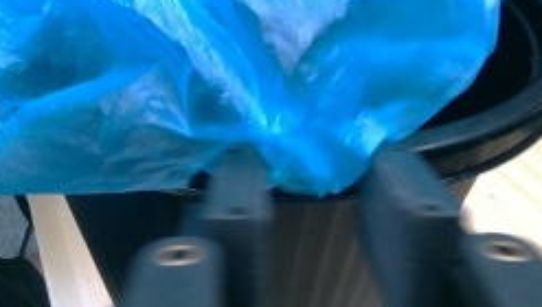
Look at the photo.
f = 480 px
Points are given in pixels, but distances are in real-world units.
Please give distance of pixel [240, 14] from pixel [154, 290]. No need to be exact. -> They're about 5 centimeters apart.
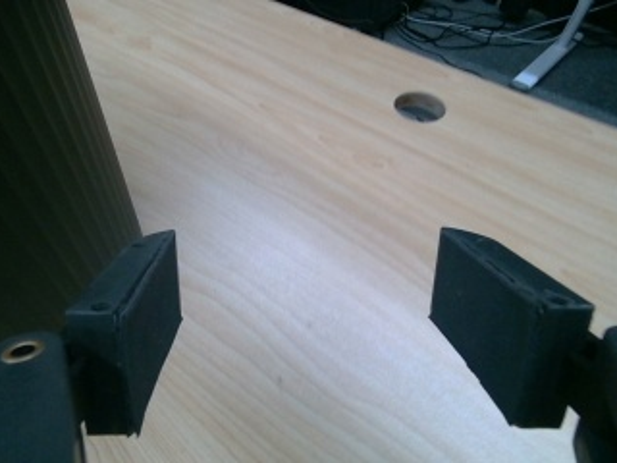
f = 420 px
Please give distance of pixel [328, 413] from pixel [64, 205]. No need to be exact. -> They're about 18 centimeters apart.
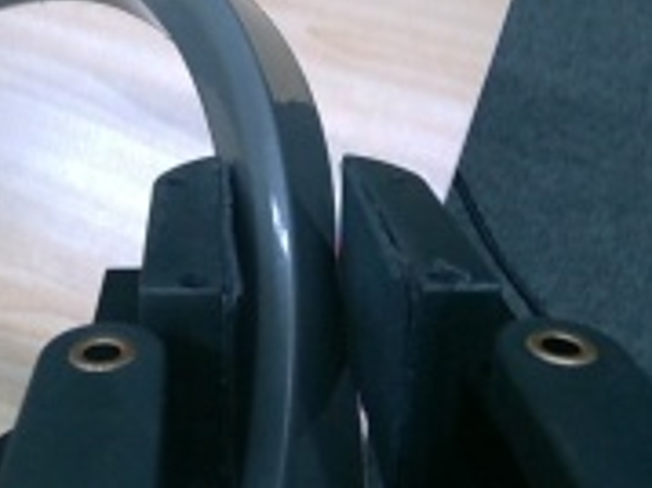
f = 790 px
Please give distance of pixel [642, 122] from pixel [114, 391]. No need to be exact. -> They're about 113 centimeters apart.
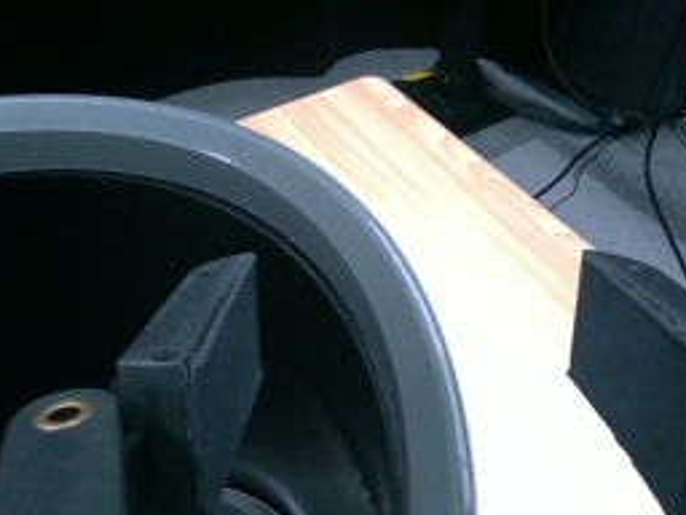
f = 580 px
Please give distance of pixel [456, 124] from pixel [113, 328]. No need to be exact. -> They're about 159 centimeters apart.
